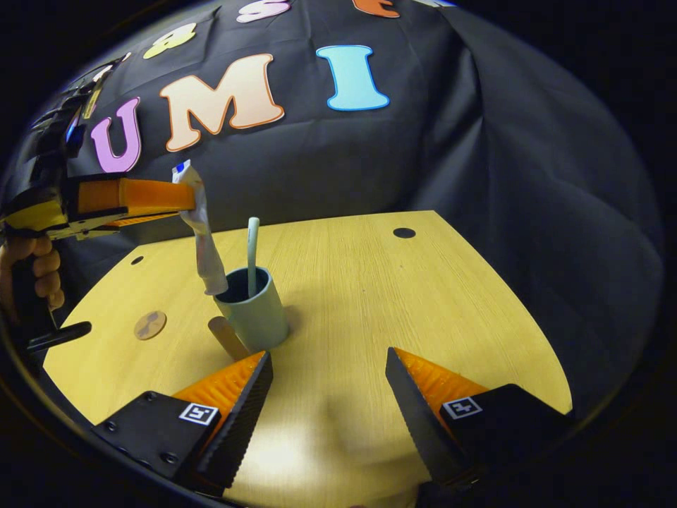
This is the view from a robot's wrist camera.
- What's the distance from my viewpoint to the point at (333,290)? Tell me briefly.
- Roughly 37.3cm from the viewpoint.
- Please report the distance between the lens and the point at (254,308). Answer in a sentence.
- I'd say 23.0cm.
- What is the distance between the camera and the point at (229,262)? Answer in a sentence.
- I'd say 48.0cm.
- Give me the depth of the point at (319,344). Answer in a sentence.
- It's 27.6cm away.
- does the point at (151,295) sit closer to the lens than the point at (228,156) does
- Yep.
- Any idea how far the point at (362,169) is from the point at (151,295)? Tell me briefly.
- Looks like 65.0cm.
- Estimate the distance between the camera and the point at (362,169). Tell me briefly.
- Close to 58.1cm.
